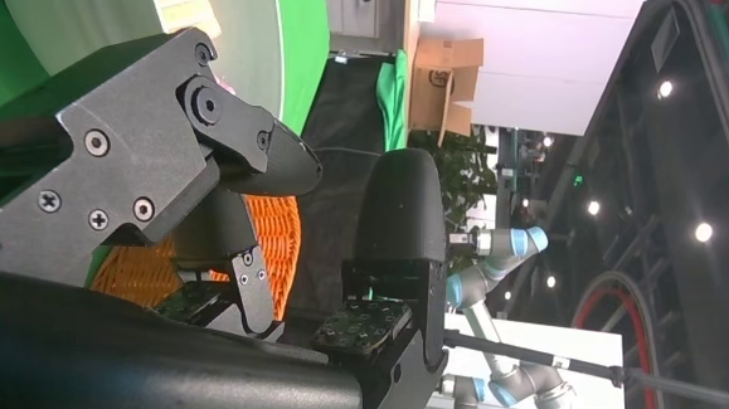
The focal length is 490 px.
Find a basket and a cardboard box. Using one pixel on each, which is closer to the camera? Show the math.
Basket: at (140, 276), depth ≈ 31.7 cm
Cardboard box: at (447, 64), depth ≈ 248.7 cm
Comparison: 31.7 < 248.7
Closer: basket
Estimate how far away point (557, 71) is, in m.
2.72
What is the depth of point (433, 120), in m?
2.72
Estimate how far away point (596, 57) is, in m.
2.61
